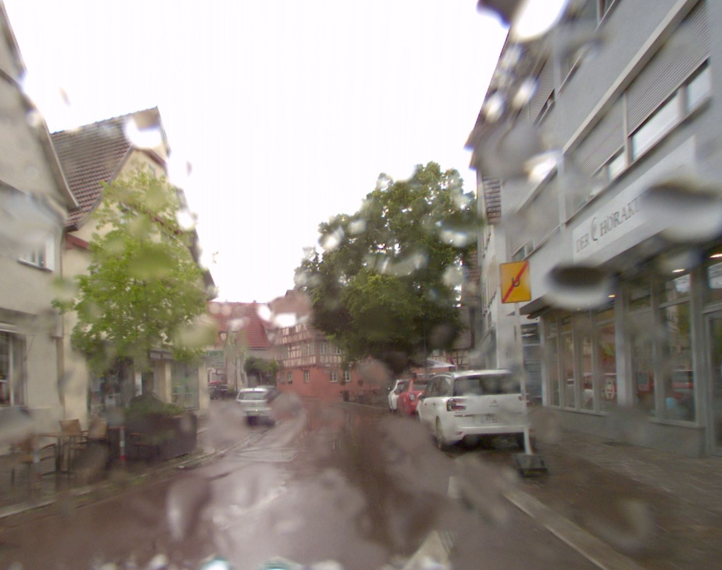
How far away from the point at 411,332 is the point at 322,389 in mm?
23716

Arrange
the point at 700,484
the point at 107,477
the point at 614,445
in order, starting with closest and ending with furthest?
the point at 700,484 < the point at 107,477 < the point at 614,445

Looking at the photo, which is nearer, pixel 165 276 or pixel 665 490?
pixel 665 490

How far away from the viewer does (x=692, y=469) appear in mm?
7904

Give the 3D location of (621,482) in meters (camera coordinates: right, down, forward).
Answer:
(3.24, 2.55, 7.16)

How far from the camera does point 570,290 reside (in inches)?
524

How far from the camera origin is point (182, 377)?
20.9m

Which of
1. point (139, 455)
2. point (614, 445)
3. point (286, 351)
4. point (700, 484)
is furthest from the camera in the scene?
point (286, 351)

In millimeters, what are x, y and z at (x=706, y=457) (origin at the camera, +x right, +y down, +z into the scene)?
(5036, 2657, 8739)

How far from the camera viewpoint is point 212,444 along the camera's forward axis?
12.6 m

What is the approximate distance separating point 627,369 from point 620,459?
312 cm

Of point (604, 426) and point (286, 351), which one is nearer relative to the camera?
point (604, 426)

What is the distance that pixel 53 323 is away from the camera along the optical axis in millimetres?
12292

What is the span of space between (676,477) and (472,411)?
11.5 ft

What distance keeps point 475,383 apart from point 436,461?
70.2 inches

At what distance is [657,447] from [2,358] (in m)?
13.9

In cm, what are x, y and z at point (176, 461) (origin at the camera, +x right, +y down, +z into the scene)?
(-377, 351, 956)

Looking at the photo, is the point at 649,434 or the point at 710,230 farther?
the point at 649,434

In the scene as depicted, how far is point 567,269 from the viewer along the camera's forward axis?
12.0 metres

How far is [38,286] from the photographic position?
38.5 feet

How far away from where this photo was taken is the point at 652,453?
9.31m

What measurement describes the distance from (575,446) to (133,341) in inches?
348

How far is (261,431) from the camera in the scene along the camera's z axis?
54.7ft
